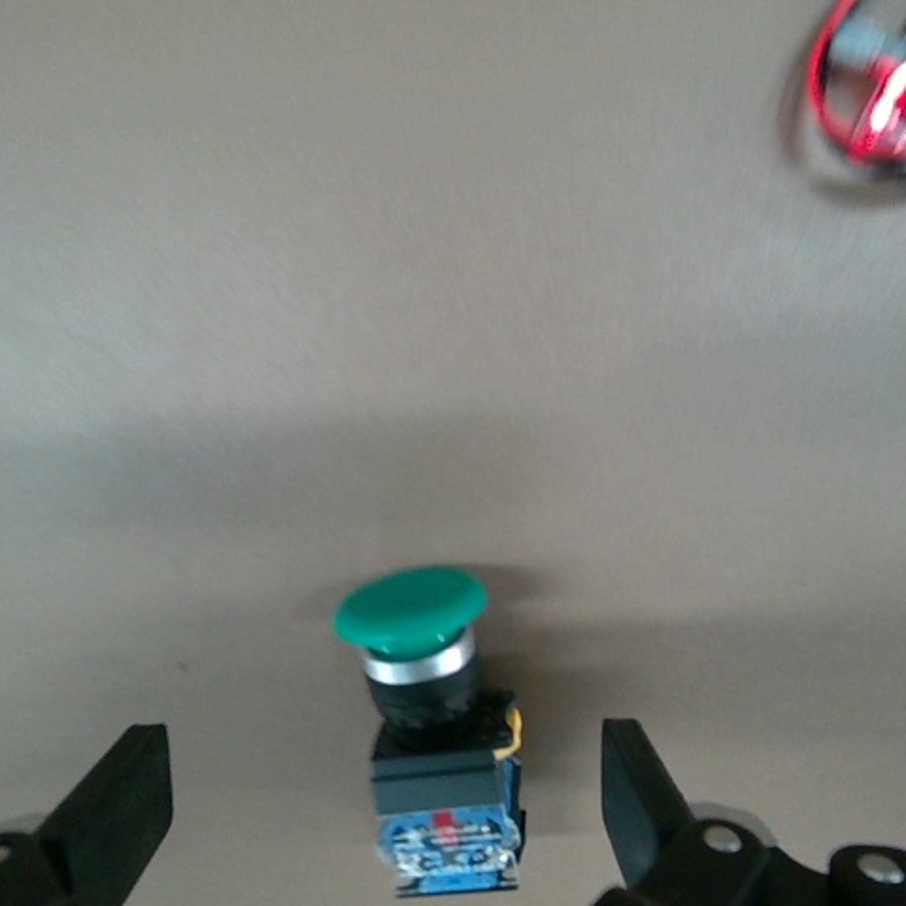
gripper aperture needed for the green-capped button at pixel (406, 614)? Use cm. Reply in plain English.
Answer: About 3.9 cm across.
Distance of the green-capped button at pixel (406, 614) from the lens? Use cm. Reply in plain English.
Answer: 18.3 cm from the camera.
